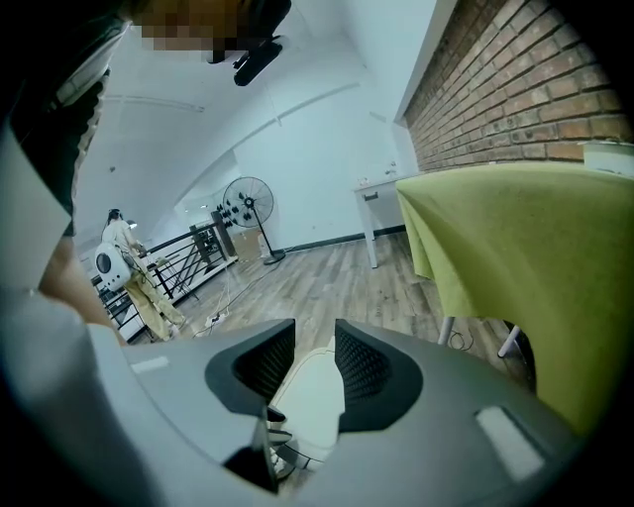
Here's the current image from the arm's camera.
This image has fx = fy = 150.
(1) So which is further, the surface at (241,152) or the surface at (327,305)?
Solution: surface at (241,152)
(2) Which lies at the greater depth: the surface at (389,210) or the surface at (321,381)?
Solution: surface at (389,210)
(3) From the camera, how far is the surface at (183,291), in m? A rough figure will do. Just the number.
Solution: 2.1
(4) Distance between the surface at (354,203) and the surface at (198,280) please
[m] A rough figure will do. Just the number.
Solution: 3.1
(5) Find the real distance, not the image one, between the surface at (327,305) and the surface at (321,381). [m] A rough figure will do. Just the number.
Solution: 0.8
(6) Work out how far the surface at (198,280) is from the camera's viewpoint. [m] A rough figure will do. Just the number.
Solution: 2.5
